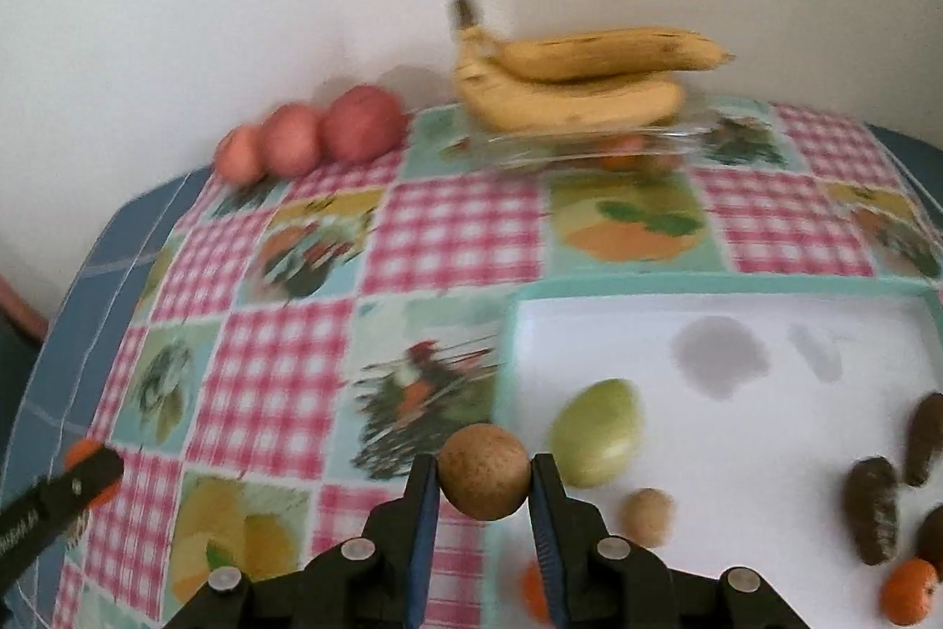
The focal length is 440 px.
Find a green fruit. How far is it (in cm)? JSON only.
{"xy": [593, 439], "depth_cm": 17.5}
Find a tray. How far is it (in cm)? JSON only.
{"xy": [755, 455], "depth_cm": 18.5}
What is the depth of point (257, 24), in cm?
32.3
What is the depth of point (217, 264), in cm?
34.6
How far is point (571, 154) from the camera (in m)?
0.270
